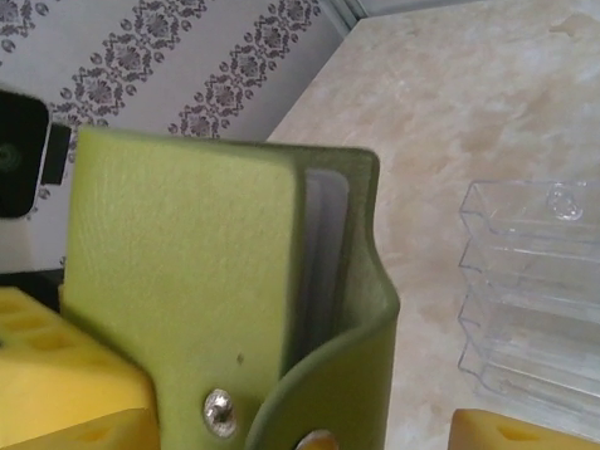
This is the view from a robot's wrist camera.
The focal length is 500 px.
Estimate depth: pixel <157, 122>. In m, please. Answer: 0.706 metres
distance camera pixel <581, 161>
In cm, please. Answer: 37.7 centimetres
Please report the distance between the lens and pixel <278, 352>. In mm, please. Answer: 86 millimetres
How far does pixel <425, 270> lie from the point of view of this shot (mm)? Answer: 407 millimetres
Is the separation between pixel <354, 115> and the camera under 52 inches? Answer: yes
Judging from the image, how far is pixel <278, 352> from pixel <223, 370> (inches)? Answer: 0.6 inches
